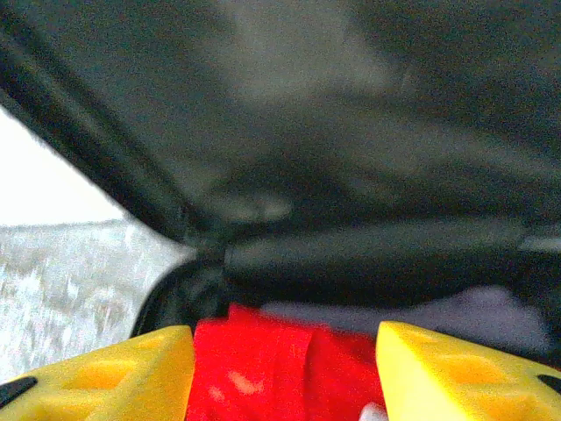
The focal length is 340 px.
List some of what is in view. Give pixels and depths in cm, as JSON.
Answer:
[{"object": "red cloth", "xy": [263, 377], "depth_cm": 22.2}, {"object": "lid", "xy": [351, 132], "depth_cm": 20.7}]

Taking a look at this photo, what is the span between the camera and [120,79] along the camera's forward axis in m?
0.204

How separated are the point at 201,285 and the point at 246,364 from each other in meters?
0.114

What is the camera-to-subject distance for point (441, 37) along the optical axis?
0.155m

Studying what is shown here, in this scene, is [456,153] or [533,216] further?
[533,216]

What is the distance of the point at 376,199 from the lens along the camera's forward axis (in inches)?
9.90

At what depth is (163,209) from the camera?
12.14 inches

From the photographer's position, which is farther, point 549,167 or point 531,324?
point 531,324

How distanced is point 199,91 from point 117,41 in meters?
0.049

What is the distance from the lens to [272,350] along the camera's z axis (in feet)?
0.753

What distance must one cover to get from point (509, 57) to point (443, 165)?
0.072m

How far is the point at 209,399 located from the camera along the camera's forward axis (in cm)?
22.4

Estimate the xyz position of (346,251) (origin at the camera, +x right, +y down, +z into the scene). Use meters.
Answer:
(0.051, 0.032, 0.269)

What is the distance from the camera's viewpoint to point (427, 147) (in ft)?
0.679

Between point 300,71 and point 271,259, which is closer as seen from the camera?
point 300,71

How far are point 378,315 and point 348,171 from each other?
14.3 centimetres

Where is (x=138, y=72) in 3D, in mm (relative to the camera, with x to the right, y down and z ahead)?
(-83, -81, 198)

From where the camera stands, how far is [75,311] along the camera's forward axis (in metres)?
0.483
